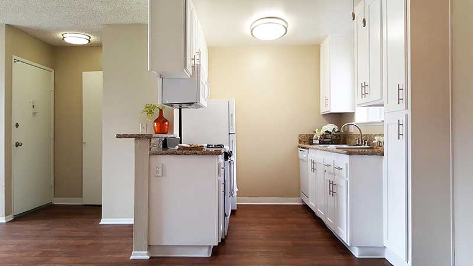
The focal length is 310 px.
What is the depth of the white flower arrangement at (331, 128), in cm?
433.2
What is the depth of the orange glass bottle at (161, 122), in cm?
338.9
